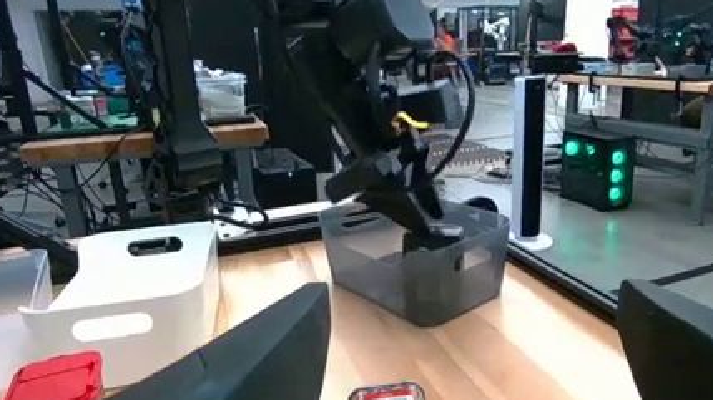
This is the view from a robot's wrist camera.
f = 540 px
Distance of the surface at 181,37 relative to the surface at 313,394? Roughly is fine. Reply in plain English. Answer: I'd say 0.7 metres.
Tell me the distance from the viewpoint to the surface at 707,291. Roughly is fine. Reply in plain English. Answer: Close to 2.4 metres.
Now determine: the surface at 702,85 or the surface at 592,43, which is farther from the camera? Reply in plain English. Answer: The surface at 592,43 is further away.
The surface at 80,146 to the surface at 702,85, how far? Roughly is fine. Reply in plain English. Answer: 3.0 metres
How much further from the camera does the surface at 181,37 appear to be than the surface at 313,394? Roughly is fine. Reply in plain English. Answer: About 0.6 metres.
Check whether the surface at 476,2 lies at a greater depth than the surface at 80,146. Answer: yes
